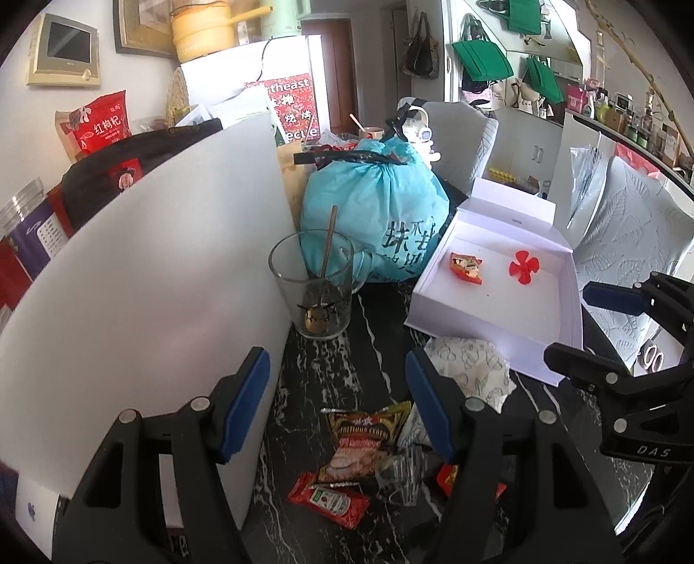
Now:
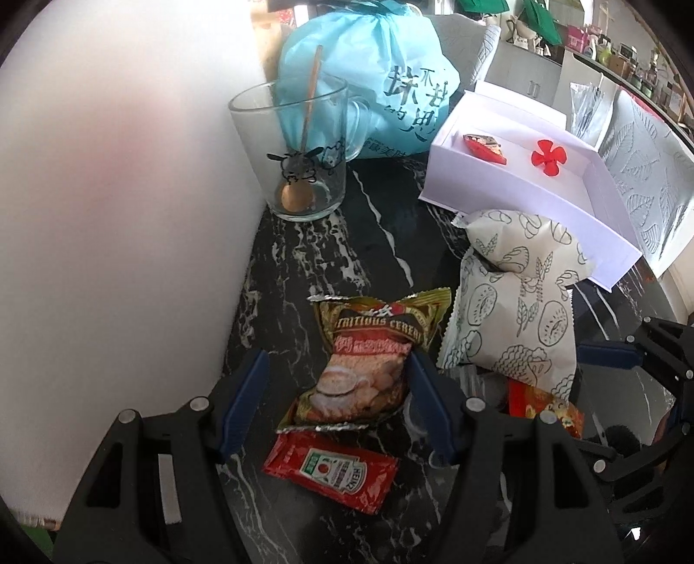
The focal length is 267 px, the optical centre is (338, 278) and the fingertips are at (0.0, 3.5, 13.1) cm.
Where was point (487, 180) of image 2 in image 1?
[450, 318]
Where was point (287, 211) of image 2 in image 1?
[308, 332]
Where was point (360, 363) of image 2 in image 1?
[353, 451]
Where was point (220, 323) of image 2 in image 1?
[263, 410]
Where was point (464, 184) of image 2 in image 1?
[435, 318]
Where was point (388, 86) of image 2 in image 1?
[385, 241]
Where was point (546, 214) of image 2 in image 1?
[496, 339]
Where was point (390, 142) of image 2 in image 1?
[387, 274]
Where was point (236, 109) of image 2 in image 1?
[274, 268]
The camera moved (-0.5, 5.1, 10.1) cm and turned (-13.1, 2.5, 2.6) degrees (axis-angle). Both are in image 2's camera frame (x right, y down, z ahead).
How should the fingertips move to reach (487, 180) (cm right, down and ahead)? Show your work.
Same point in image 1: (450, 318)
Lens distortion: too large to triangulate
Depth by eye: about 17.5 cm
Right of the camera: about 11.6 cm
Down from the camera: about -7.7 cm
Offset = (right, down, depth) - fingertips = (11.6, -7.7, 17.5) - (0.0, 3.5, 13.1) = (11.6, -11.2, 4.4) cm
Is that point where the fingertips would close? no
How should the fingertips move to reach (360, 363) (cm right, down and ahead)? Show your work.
Same point in image 1: (353, 451)
Lens distortion: too large to triangulate
Depth by eye: about 10.9 cm
Right of the camera = (x - centre x) * depth / focal length = (360 - 338) * 10.9 / 267 = 0.9 cm
Down from the camera = (y - centre y) * depth / focal length = (363 - 278) * 10.9 / 267 = 3.5 cm
Offset = (right, down, depth) - fingertips = (0.9, 3.5, 10.9) - (0.0, 3.5, 13.1) = (0.9, 0.0, -2.2) cm
Is that point where the fingertips would close? yes
